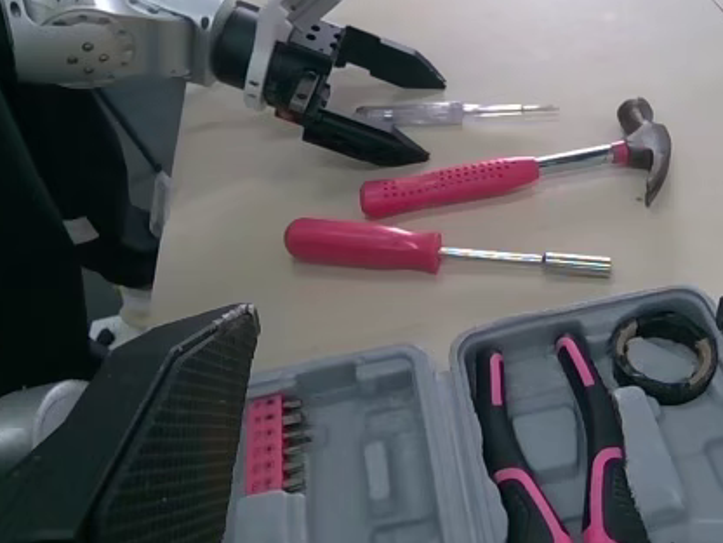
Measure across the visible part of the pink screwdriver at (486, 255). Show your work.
True size: about 17.8 cm
Endpoints: (285, 237), (610, 267)
Apparent size = sqrt((610 - 285)^2 + (267 - 237)^2) = 326 px
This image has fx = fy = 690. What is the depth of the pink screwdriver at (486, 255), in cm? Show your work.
Distance = focal length * true size / apparent size = 690 * 17.8 / 326 = 37.7 cm
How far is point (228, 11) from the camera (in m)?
0.411
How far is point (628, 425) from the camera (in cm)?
26.8
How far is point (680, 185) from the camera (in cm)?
40.0
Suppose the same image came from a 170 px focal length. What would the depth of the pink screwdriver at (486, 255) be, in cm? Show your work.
Distance = focal length * true size / apparent size = 170 * 17.8 / 326 = 9.3 cm
